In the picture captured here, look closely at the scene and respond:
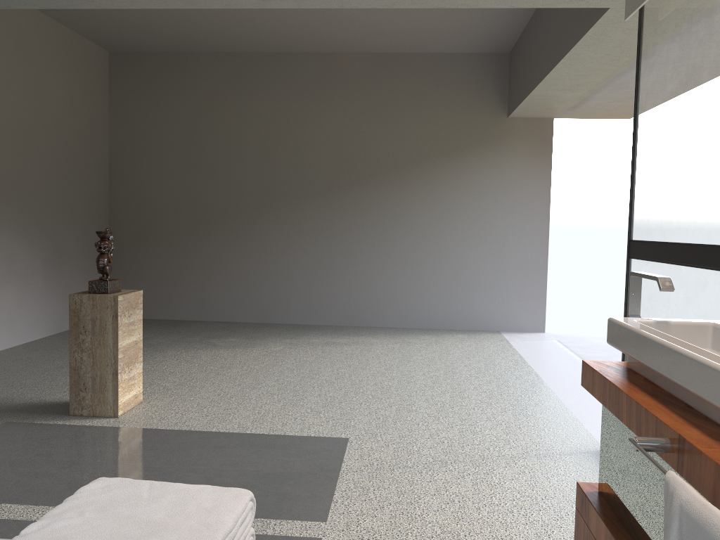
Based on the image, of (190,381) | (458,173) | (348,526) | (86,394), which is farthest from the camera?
(458,173)

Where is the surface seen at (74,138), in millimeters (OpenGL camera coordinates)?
(-2894, 1275, -6328)

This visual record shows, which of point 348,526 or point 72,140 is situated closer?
point 348,526

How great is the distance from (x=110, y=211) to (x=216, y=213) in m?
1.23

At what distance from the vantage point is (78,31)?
20.6 ft

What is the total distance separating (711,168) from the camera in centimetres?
419

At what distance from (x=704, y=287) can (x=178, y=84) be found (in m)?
5.58

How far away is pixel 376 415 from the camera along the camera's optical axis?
3.71 metres

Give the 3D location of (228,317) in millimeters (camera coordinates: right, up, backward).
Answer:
(-1485, -608, -7062)

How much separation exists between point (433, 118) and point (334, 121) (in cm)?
108

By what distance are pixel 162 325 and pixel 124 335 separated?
3.19 meters

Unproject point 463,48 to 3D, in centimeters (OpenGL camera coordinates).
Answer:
(109, 226, -653)

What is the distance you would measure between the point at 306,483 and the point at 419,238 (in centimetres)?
441

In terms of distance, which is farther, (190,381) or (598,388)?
(190,381)

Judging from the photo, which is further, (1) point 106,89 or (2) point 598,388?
(1) point 106,89

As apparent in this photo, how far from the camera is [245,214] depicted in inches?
275

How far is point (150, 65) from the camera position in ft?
22.8

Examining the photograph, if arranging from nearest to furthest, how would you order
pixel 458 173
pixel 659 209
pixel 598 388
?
1. pixel 598 388
2. pixel 659 209
3. pixel 458 173

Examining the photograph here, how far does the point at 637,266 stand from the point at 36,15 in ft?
18.7

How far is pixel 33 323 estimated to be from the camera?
5.71 metres

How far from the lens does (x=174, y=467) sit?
2851 mm

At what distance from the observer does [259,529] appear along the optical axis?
7.52 ft

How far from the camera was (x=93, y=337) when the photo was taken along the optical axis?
11.6ft
